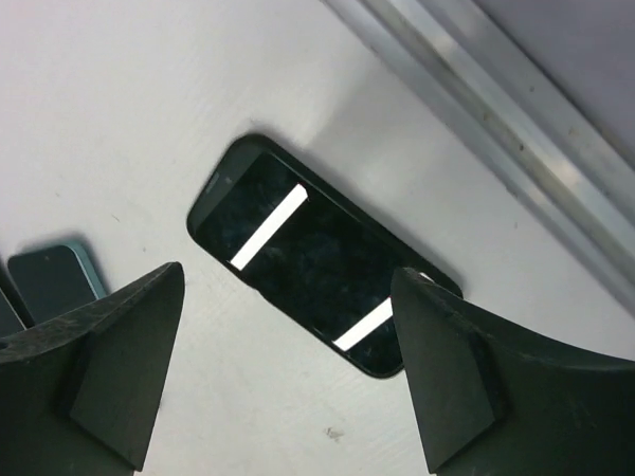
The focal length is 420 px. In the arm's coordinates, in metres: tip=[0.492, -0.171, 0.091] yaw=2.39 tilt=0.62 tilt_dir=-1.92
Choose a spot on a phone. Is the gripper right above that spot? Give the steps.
Phone: at (282, 230)
Where the gripper would land: (327, 214)
Gap right in the image ~ -0.025 m
Gap up in the image ~ -0.011 m
Image right, in the arm's axes = (cos(yaw), sin(yaw)) = (cos(2.39), sin(2.39)) = (-0.731, 0.683)
Image up, in the arm's axes = (-sin(yaw), cos(yaw)) = (-0.683, -0.731)
Move = gap right * image right + gap up * image up = -0.025 * (-0.731, 0.683) + (-0.011) * (-0.683, -0.731) = (0.026, -0.009) m
Goal = tip + move = (0.492, -0.171) + (0.026, -0.009) = (0.518, -0.180) m
Length of the move = sqrt(0.026**2 + (-0.009)**2) = 0.028 m
Lined up (within 0.02 m)? 0.028 >= 0.02, so no
